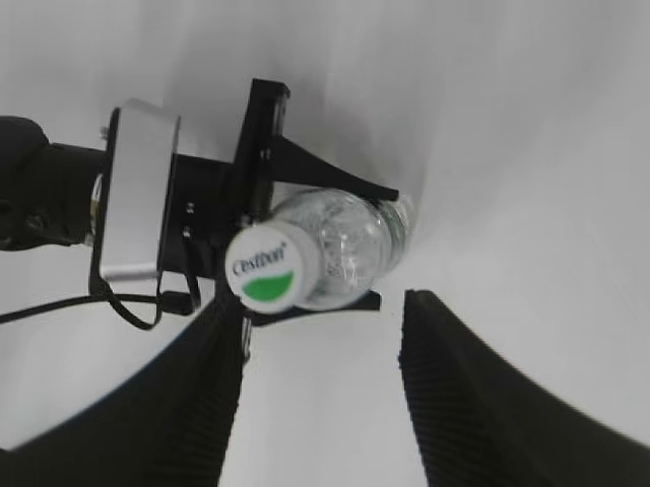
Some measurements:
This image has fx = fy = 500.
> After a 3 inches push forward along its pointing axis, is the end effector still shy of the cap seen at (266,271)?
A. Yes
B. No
B.
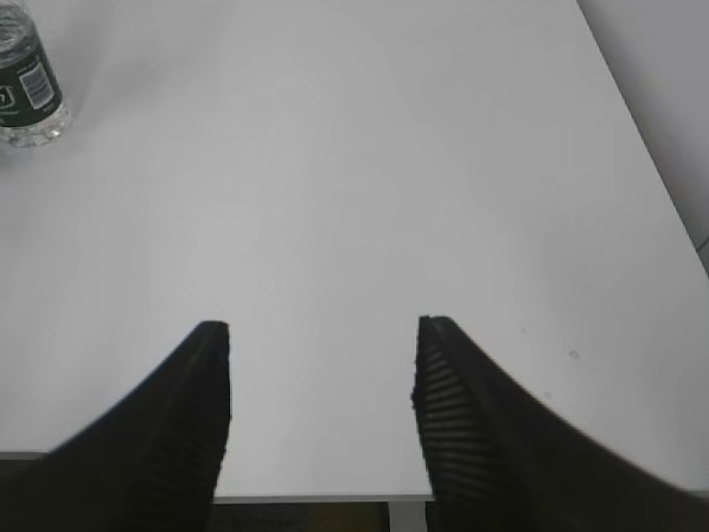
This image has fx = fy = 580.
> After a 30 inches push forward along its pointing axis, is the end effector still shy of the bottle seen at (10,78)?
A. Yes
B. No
B.
